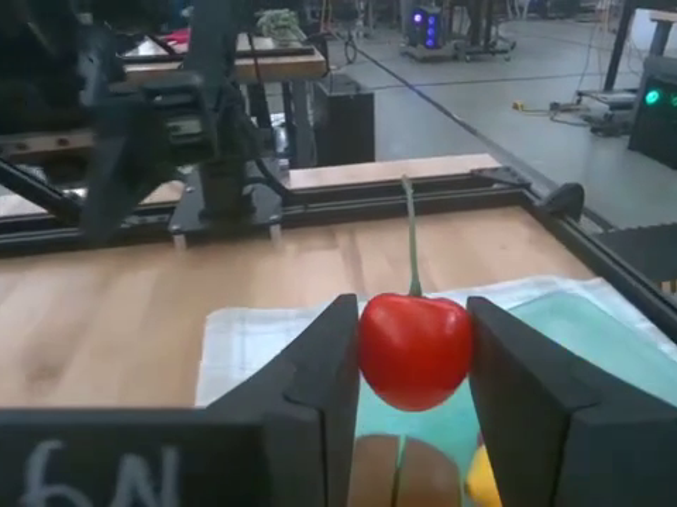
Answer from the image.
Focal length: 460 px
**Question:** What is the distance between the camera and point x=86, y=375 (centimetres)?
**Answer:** 35.9 cm.

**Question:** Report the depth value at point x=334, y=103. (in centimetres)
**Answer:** 218.4 cm.

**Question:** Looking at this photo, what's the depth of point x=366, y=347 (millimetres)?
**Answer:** 92 mm.

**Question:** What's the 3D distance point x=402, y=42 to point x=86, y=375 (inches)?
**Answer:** 243.0 in.

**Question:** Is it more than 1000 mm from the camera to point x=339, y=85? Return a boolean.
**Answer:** True

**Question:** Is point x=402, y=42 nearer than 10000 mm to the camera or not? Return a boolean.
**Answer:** True

